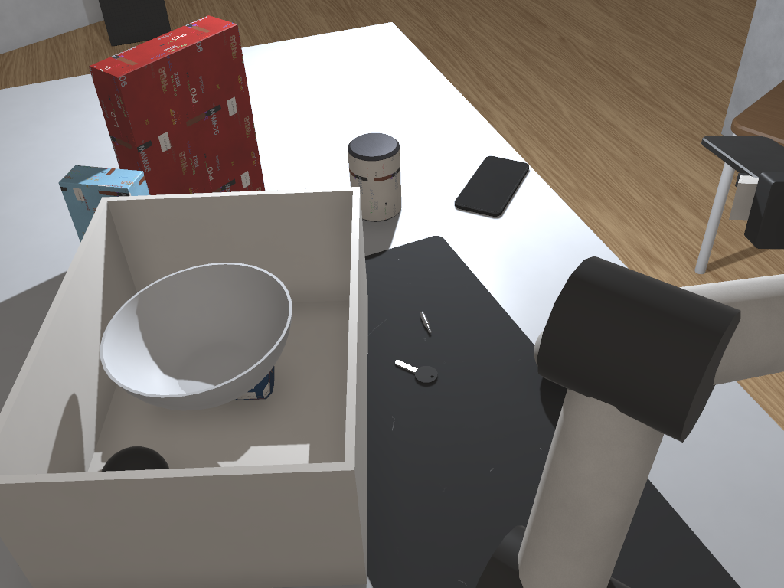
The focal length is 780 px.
Input: Pick the nearer of the key at (420, 372) and the can at (376, 174).
Output: The key.
Input: distance from the bowl at (198, 336) to the can at (376, 174)?
Output: Around 36.6cm.
Input: What's the depth of the phone at (747, 153) in this frame?
Output: Around 76.3cm.
